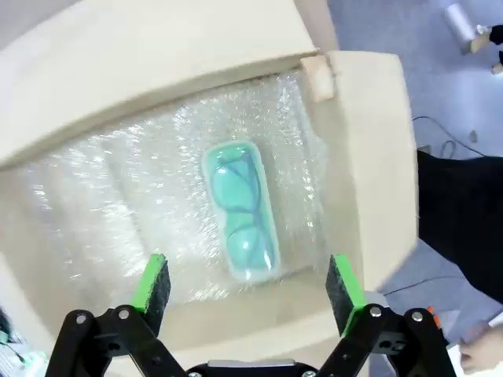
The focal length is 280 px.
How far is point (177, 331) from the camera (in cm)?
29.9
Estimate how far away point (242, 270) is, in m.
0.311
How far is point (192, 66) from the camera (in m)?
0.190
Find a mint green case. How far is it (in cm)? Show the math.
Location: (242, 210)
Edge pixels: (224, 217), (270, 204)
Apparent size = sqrt((270 - 224)**2 + (217 - 204)**2) = 48 px
Actual size ~ 5.0 cm
Distance from the camera = focal length * actual size / apparent size = 280 * 5.0 / 48 = 29.2 cm
